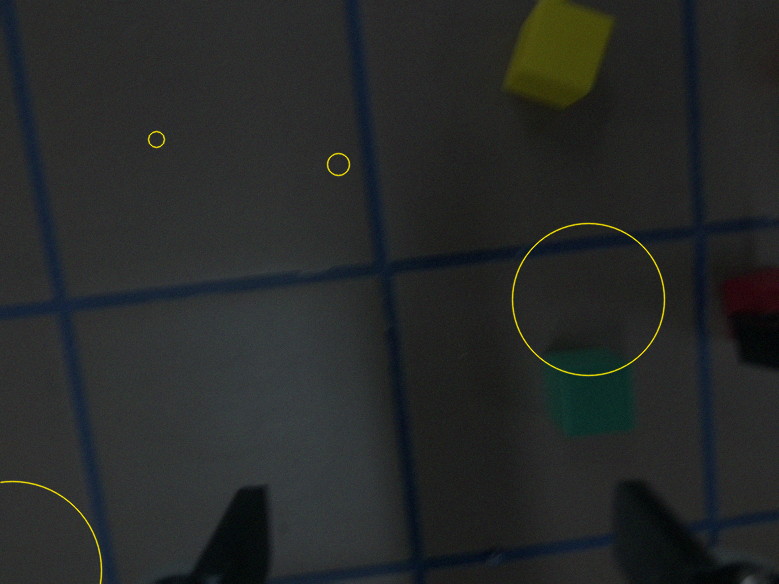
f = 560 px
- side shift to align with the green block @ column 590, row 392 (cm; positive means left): -12.4
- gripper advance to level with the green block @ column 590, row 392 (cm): 23.2
